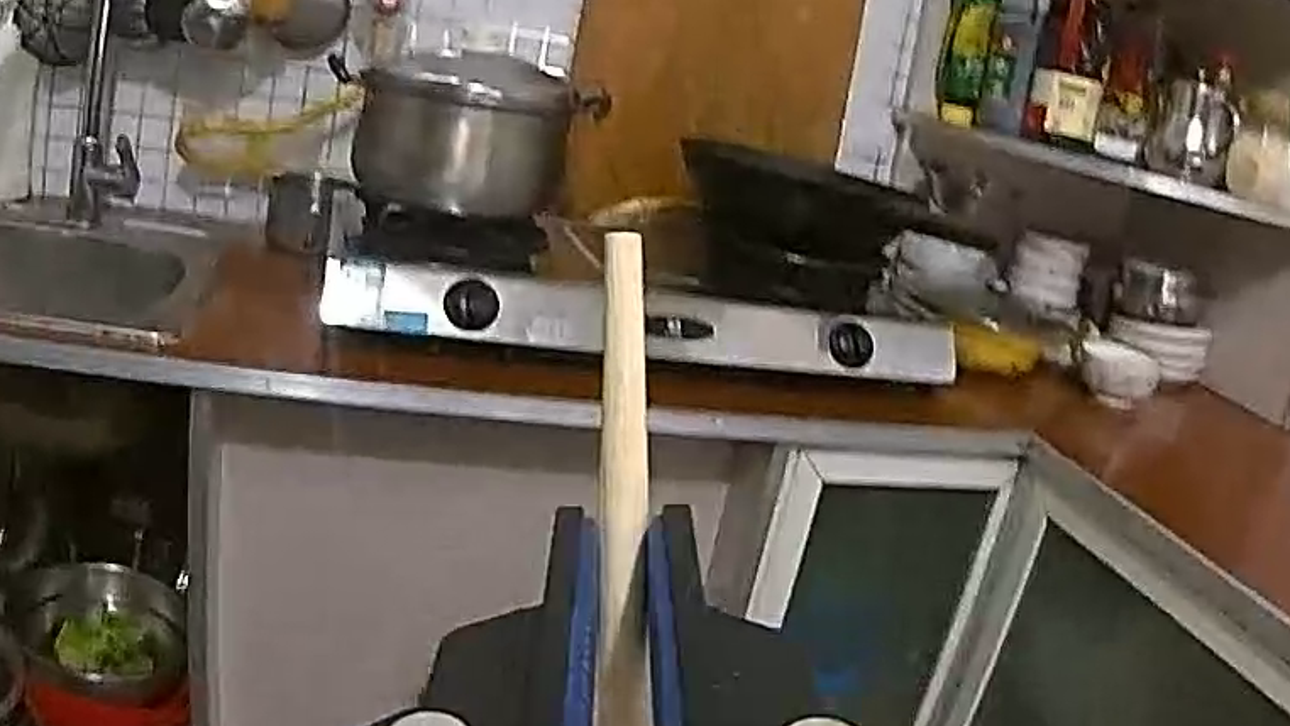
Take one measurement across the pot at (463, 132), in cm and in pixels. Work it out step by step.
Physical size ≈ 17.7 cm
Opposite edges: (471, 53), (471, 217)
Apparent size = 217 - 53 = 164 px
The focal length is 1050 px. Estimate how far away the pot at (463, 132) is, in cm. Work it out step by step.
Distance = focal length × physical size / apparent size = 1050 × 17.7 / 164 = 113.3 cm
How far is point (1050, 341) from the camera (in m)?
1.403
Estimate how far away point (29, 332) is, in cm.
85.6
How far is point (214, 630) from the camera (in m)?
1.035
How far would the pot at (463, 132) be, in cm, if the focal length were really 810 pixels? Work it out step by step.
Distance = focal length × physical size / apparent size = 810 × 17.7 / 164 = 87.4 cm
